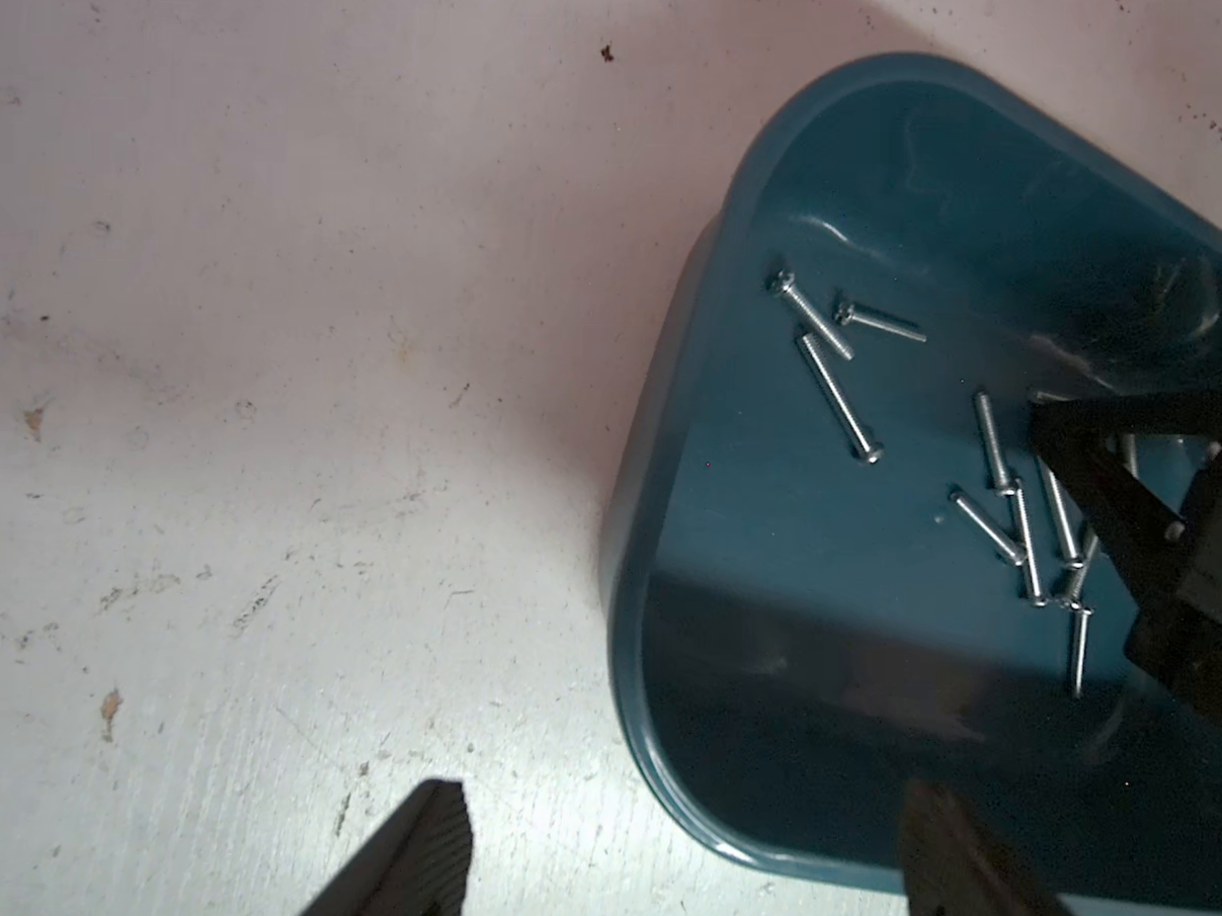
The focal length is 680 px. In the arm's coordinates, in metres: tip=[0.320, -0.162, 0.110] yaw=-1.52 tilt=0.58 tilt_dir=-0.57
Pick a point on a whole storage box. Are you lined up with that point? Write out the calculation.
Whole storage box: at (630, 577)
Going straight down, the gripper lands at: (615, 727)
Offset right in the picture ~ 0.003 m
Offset up in the picture ~ 0.026 m
Picture right, in the arm's axes = (cos(yaw), sin(yaw)) = (cos(-1.52), sin(-1.52)) = (0.051, -0.999)
Picture up, in the arm's axes = (-sin(yaw), cos(yaw)) = (0.999, 0.051)
Move = offset right * picture right + offset up * picture up = 0.003 * (0.051, -0.999) + 0.026 * (0.999, 0.051) = (0.026, -0.002) m
Goal = tip + move = (0.320, -0.162) + (0.026, -0.002) = (0.346, -0.164) m
Distance to move = sqrt(0.026**2 + (-0.002)**2) = 0.026 m
Lined up (within 0.02 m)? 0.026 >= 0.02, so no
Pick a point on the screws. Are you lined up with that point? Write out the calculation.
Screws: at (832, 390)
Going straight down, the gripper lands at: (615, 727)
Offset right in the picture ~ 0.084 m
Offset up in the picture ~ 0.063 m
Picture right, in the arm's axes = (cos(yaw), sin(yaw)) = (cos(-1.52), sin(-1.52)) = (0.051, -0.999)
Picture up, in the arm's axes = (-sin(yaw), cos(yaw)) = (0.999, 0.051)
Move = offset right * picture right + offset up * picture up = 0.084 * (0.051, -0.999) + 0.063 * (0.999, 0.051) = (0.067, -0.081) m
Goal = tip + move = (0.320, -0.162) + (0.067, -0.081) = (0.387, -0.243) m
Distance to move = sqrt(0.067**2 + (-0.081)**2) = 0.105 m
Lined up (within 0.02 m)? 0.105 >= 0.02, so no
